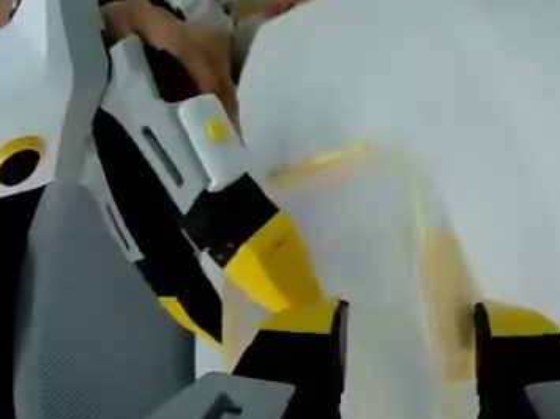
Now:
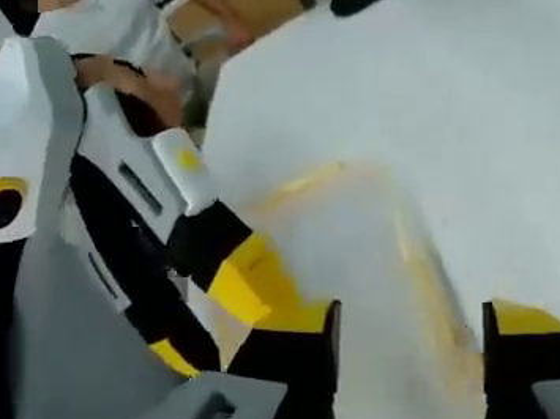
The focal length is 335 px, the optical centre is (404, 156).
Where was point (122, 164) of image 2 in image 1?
[145, 128]
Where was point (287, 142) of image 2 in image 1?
[318, 114]
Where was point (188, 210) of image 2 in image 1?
[211, 186]
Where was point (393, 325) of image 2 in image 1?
[401, 313]
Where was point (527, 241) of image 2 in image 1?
[546, 248]
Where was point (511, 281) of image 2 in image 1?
[524, 286]
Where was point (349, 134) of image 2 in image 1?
[381, 113]
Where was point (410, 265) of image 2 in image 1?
[427, 255]
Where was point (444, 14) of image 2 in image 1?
[490, 3]
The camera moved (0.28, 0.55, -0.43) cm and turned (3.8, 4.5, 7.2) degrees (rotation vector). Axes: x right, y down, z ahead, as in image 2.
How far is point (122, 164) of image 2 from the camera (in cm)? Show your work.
Same point in image 1: (145, 128)
Lens distortion: too large to triangulate
Estimated depth ≈ 8.7 cm
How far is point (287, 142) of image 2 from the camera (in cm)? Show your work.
Same point in image 1: (318, 114)
Lens distortion: small
Without the rotation = (318, 114) rotated by (-3.8, -4.5, -7.2) degrees = (287, 149)
Parallax in y = 149 - 142 = 7 px, too small to triangulate
Estimated depth ≈ 30.5 cm
